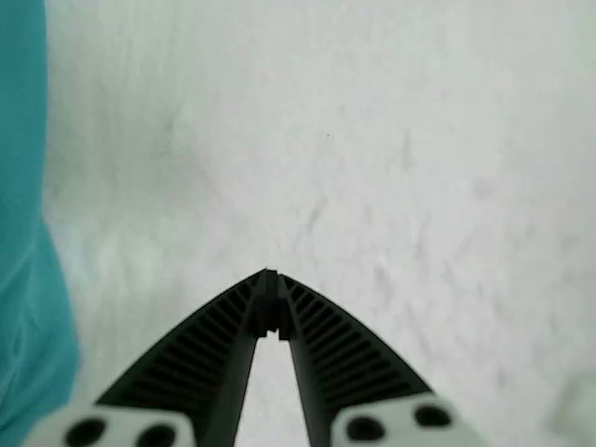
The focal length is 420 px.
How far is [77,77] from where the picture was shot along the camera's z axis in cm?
16.5

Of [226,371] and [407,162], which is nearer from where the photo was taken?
[226,371]

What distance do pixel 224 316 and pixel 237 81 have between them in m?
0.099

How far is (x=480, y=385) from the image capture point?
0.608 feet

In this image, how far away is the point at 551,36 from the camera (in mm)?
165

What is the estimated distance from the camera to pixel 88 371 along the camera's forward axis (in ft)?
0.592

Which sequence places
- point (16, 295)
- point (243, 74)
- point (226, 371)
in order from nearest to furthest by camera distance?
point (226, 371), point (16, 295), point (243, 74)

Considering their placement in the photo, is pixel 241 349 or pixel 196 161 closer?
pixel 241 349

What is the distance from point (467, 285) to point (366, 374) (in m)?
0.109

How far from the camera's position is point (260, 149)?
169 millimetres

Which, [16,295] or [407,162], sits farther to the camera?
[407,162]

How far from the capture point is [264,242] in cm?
17.5

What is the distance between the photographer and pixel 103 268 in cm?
17.5

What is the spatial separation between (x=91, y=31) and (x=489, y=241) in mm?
180

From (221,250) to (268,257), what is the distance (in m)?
0.020

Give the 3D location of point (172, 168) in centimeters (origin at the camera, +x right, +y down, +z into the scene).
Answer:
(-5.0, -2.2, 17.0)

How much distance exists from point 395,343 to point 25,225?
0.149 meters

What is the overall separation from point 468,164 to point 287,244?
81 mm

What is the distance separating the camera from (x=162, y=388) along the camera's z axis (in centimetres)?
8.2

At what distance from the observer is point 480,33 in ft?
0.541

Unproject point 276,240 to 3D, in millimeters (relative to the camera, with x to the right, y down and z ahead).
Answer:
(-9, 7, 175)

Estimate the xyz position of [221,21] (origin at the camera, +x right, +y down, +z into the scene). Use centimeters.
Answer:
(-3.0, -7.7, 16.3)

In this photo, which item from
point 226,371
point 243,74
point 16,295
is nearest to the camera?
point 226,371
